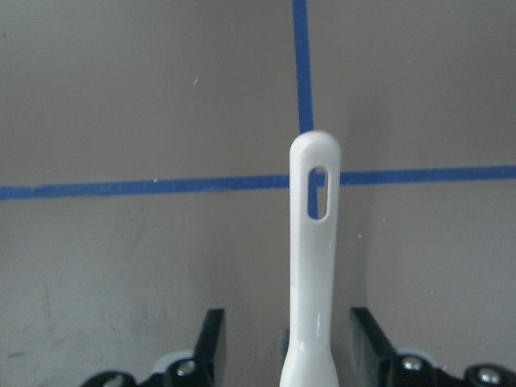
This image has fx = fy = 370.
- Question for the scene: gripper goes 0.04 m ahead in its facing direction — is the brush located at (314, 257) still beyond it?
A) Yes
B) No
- A)
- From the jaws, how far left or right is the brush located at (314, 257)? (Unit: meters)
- right: 0.018 m
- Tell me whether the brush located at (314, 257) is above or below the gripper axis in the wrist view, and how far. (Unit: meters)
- up: 0.018 m
